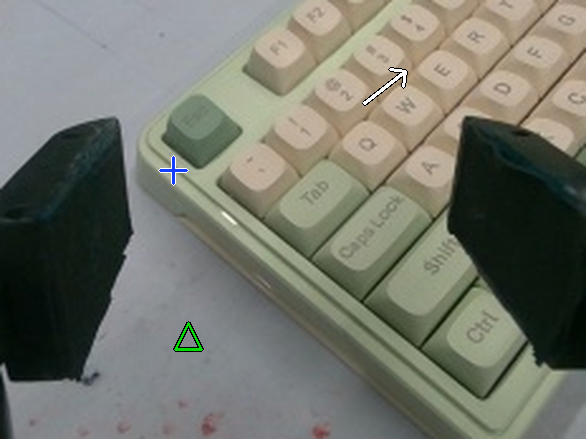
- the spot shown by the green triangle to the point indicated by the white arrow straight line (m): 0.111
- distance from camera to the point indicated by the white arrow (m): 0.179
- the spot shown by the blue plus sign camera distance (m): 0.174
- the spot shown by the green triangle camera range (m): 0.175
